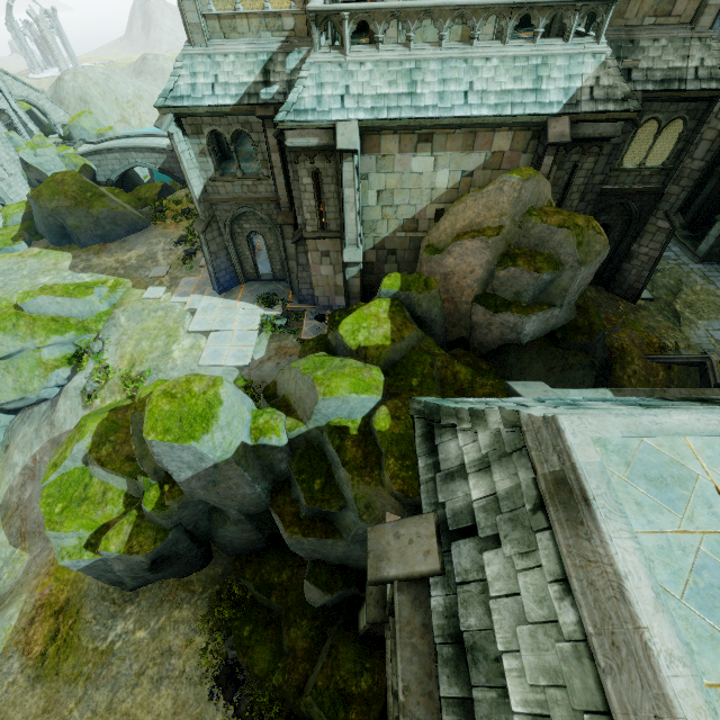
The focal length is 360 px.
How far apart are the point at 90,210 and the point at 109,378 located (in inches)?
532

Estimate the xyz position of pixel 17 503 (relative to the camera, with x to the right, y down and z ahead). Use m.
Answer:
(-17.62, 7.38, 18.52)

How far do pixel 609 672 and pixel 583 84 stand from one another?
15.2 metres

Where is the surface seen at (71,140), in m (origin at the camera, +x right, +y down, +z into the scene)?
(-30.38, -23.16, 37.91)

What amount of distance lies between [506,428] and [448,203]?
12282 mm

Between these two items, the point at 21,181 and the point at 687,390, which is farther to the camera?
the point at 21,181

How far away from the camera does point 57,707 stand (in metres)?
11.6

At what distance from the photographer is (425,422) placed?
562cm

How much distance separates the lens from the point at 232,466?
9.24m

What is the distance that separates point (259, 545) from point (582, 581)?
1225 cm

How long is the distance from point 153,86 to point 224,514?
85.7 m

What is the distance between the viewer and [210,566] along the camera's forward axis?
1403cm

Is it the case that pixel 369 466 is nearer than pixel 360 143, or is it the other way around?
pixel 369 466

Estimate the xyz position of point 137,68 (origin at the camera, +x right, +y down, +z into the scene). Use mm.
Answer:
(-42625, -56005, 69062)

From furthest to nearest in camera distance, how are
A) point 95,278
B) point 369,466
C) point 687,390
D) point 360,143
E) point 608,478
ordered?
point 95,278
point 360,143
point 369,466
point 687,390
point 608,478

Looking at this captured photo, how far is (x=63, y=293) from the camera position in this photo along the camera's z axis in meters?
18.6

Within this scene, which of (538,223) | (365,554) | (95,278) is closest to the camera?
(365,554)

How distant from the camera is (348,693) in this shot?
10578mm

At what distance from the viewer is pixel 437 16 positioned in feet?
35.7

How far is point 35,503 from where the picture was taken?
59.8ft

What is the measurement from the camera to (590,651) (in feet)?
9.53

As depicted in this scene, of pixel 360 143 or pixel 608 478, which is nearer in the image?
pixel 608 478

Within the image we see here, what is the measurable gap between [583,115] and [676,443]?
1256cm
